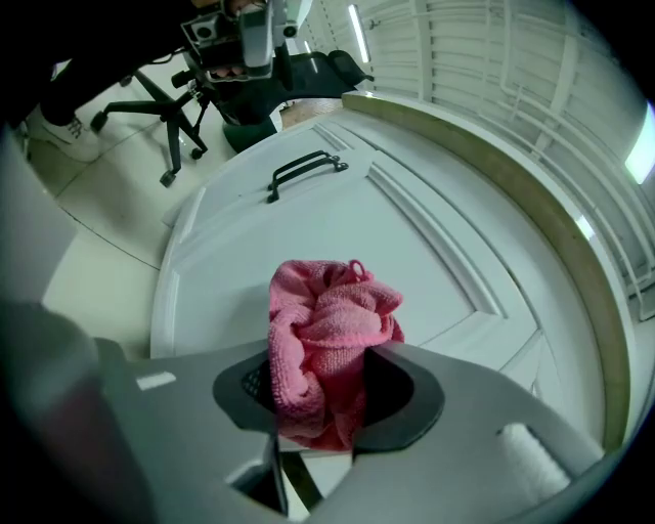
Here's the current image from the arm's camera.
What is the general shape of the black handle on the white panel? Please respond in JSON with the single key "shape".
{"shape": "elongated bar"}

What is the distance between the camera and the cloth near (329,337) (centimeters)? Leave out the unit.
7.3

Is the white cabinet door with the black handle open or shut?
The cabinet door is shut.

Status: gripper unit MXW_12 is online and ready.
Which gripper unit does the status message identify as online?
Unit MXW_12.

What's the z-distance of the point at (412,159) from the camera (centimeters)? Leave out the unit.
18.0

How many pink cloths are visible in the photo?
One pink cloth.

